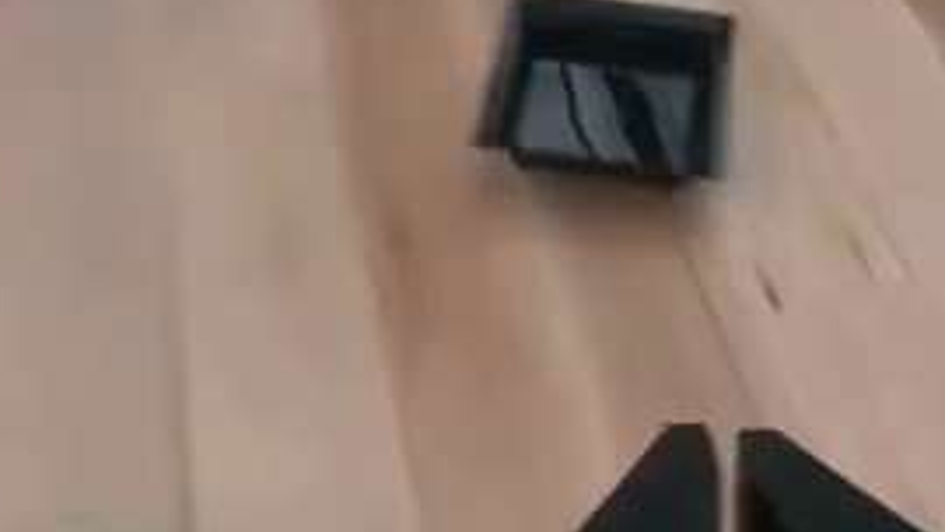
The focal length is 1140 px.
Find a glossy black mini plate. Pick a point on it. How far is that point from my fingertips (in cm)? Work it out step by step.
Where the fingertips would meet: pixel (728, 471), depth: about 10.9 cm
Glossy black mini plate: pixel (610, 68), depth: about 31.6 cm
Ahead = object depth - fingertip depth = 31.6 - 10.9 = 20.7 cm
Right of the fingertips: about -1.3 cm
Down from the fingertips: about -7.6 cm
Straight-line distance = sqrt(ahead^2 + right^2 + down^2) = sqrt(20.7^2 + (-1.3)^2 + (-7.6)^2) = 22.1 cm
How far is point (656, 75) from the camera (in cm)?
31.6
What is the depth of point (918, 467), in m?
0.255
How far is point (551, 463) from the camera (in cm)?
24.7
